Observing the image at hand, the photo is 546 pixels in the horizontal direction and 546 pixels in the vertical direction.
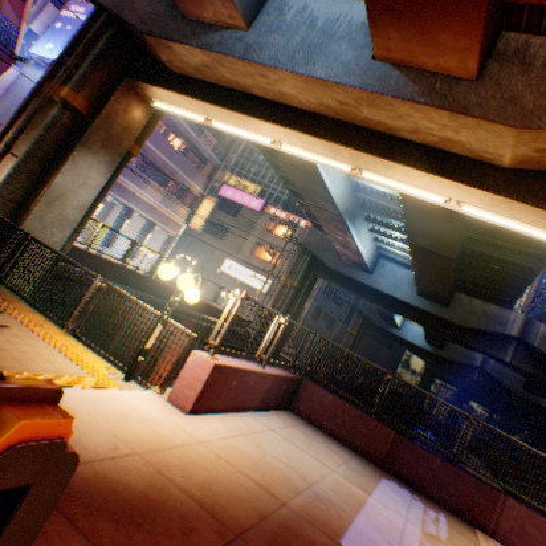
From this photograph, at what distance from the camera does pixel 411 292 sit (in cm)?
2813

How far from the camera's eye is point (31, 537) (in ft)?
8.34

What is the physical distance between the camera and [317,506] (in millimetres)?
6541

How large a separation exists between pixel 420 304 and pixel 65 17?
95.1 feet

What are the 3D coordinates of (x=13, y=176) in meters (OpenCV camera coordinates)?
(-6.92, -2.68, 11.88)

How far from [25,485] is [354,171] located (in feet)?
30.3

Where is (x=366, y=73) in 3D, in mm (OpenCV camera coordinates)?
(1924, -4104, 8103)

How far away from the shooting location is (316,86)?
348 inches

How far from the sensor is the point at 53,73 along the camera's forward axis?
1213 cm

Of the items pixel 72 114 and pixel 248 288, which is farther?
pixel 248 288

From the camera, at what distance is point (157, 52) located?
1143 centimetres

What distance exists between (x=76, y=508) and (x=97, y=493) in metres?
0.34

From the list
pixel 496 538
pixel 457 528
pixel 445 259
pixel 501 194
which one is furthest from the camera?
pixel 445 259

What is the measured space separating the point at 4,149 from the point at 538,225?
1326 centimetres

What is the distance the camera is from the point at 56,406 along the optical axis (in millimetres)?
2450

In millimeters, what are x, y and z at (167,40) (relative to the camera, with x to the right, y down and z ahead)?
(-2652, -5936, 10379)

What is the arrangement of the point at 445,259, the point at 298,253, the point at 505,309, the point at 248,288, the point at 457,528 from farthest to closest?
the point at 248,288 > the point at 298,253 > the point at 505,309 > the point at 445,259 > the point at 457,528

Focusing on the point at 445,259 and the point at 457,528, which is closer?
the point at 457,528

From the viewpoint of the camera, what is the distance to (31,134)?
474 inches

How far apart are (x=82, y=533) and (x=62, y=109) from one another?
11.6 m

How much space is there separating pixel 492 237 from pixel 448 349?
120ft

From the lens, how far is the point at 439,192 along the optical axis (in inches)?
362

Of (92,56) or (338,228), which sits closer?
(92,56)
